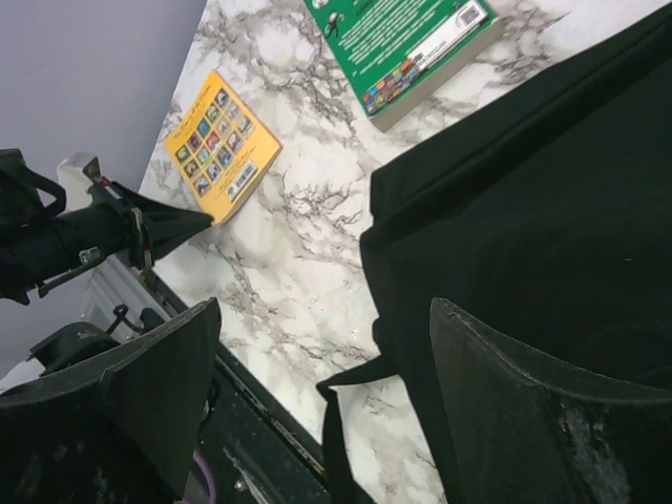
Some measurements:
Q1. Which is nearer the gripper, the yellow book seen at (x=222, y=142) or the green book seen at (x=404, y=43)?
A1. the green book

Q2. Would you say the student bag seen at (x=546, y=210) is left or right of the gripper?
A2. right

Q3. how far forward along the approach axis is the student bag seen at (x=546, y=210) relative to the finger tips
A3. approx. 86 mm

